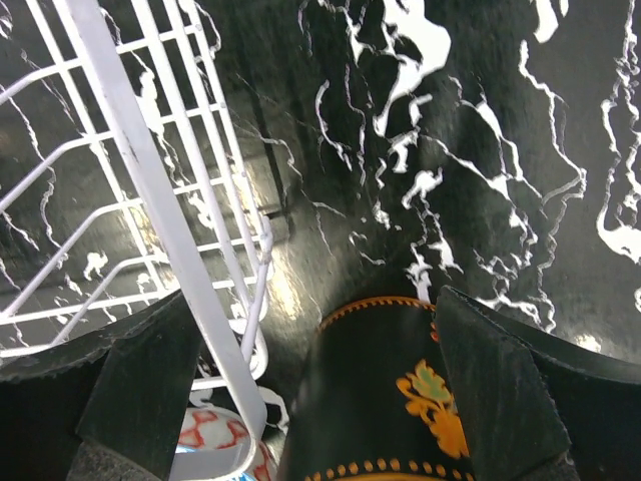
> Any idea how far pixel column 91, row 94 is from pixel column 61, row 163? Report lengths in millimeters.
42 mm or so.
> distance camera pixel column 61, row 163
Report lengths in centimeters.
20.4 cm from the camera.
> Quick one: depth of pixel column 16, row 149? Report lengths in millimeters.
I'd say 204 mm.
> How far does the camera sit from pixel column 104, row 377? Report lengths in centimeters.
The depth is 7.9 cm.
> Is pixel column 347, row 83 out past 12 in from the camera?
no
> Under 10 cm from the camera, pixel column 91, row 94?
no
